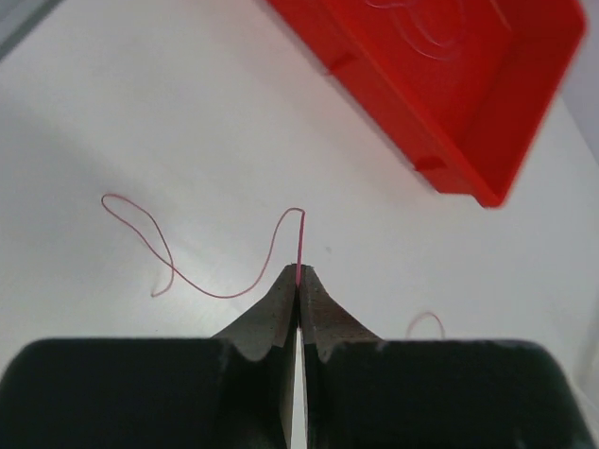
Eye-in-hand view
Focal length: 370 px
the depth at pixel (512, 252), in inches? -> Roughly 20.7 in.
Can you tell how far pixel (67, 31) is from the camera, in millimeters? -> Roughly 265 mm.
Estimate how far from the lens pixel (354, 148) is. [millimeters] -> Roughly 387 mm.
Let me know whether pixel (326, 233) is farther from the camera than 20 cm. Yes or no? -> Yes.
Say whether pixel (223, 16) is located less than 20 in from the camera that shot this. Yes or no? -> Yes.
